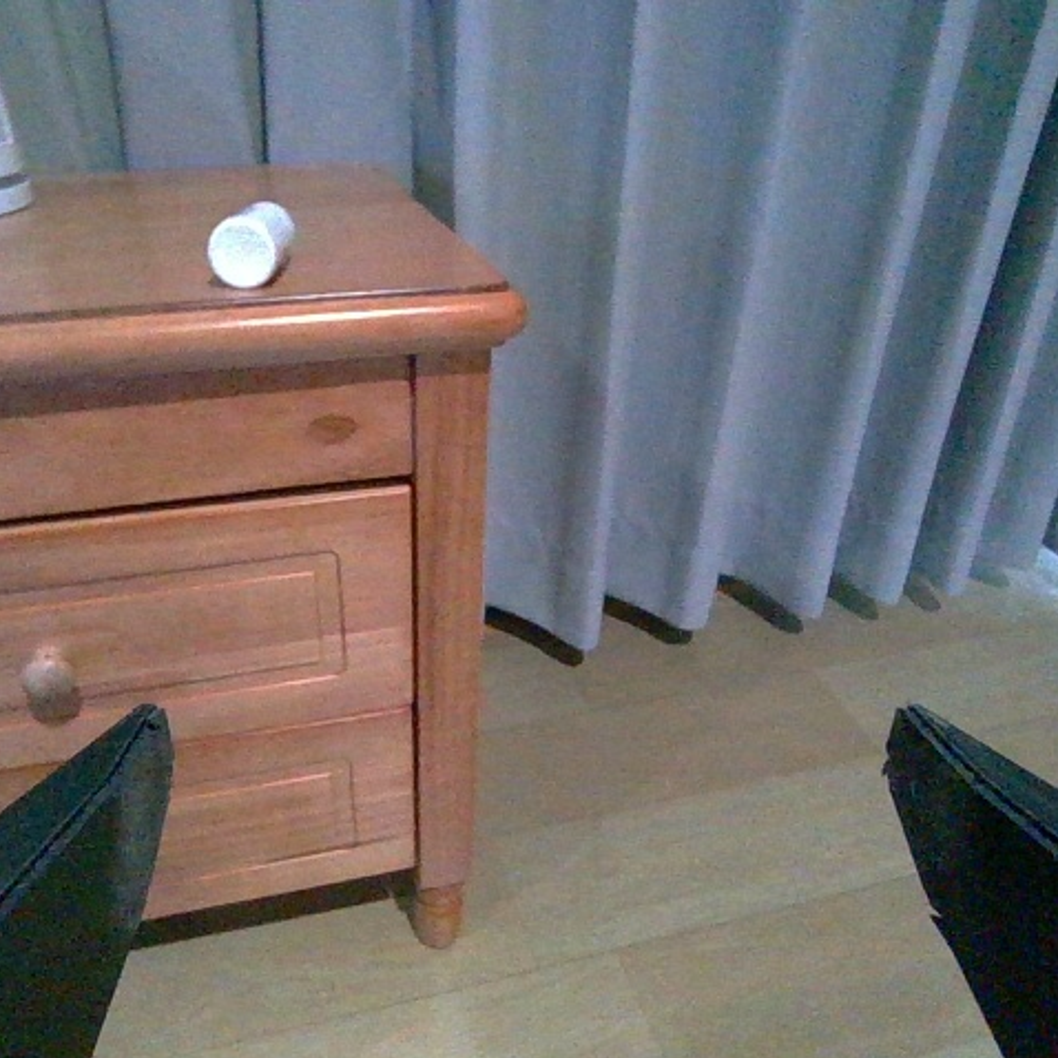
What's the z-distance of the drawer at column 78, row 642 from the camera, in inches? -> 17.6
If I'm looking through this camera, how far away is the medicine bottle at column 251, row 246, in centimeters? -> 39.0
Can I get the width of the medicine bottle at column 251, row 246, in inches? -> 1.2
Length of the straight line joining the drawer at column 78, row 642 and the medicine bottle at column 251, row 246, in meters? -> 0.217
